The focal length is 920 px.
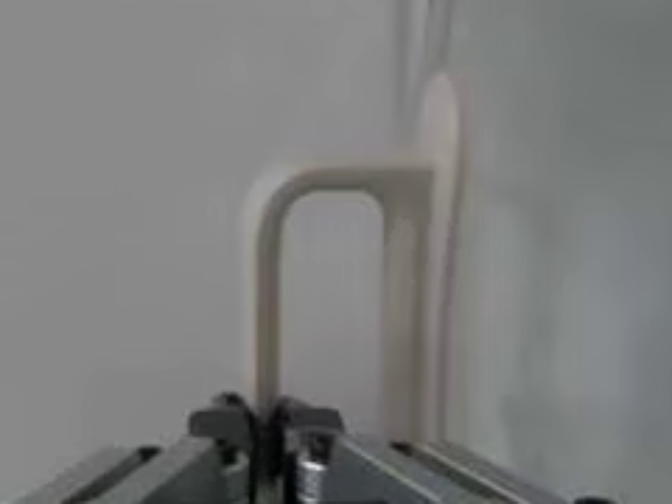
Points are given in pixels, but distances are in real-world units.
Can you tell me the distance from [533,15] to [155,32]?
0.842 feet

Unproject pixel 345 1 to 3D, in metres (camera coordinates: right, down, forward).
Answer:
(0.004, -0.146, 0.533)

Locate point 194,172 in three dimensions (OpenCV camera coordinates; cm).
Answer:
(-8.6, -4.8, 54.6)

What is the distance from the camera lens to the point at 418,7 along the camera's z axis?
1.645 feet

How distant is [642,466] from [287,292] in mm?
329

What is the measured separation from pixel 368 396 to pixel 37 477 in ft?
0.72

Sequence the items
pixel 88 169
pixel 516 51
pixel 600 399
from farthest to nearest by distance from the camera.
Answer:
pixel 88 169
pixel 516 51
pixel 600 399

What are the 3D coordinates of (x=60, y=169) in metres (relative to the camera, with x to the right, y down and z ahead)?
(-0.165, -0.049, 0.532)

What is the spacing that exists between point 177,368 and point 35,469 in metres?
0.12

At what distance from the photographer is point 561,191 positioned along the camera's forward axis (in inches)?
12.54

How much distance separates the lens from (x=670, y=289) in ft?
0.83

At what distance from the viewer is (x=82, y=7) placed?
0.51 metres

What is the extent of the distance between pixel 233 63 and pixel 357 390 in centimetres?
22.2

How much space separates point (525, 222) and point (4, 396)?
0.36 metres

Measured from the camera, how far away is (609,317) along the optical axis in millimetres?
290

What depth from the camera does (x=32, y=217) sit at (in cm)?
53.7

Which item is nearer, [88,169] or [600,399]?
[600,399]

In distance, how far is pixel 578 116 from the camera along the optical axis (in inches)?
11.90

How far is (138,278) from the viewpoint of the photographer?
559 mm

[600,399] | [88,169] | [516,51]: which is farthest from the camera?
[88,169]

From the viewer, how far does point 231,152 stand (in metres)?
0.55
